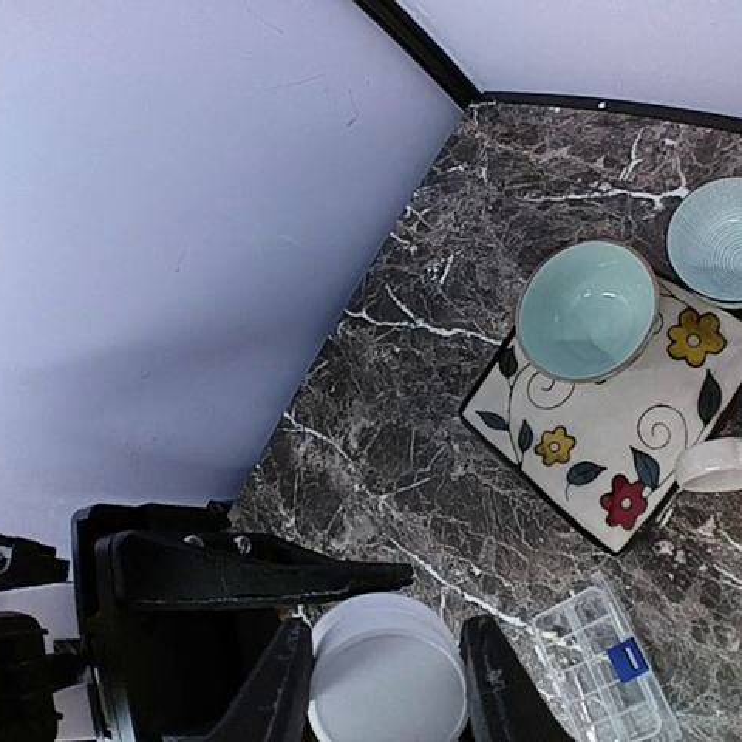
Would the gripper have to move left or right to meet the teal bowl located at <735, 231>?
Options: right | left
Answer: right
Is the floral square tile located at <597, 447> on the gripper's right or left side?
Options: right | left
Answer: right
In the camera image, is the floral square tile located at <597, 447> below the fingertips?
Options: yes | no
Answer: no
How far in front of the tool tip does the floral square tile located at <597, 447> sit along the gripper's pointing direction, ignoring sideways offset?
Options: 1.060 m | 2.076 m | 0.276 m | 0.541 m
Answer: 0.276 m
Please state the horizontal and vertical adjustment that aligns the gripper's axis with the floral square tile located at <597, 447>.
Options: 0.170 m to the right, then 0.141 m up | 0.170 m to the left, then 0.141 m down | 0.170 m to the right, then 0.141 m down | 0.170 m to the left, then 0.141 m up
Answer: 0.170 m to the right, then 0.141 m down
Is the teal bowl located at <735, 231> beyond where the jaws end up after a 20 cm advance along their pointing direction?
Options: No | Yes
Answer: Yes
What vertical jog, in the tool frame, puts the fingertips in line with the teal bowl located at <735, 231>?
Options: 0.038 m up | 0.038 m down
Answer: 0.038 m up
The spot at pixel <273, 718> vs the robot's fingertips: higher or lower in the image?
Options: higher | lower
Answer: lower
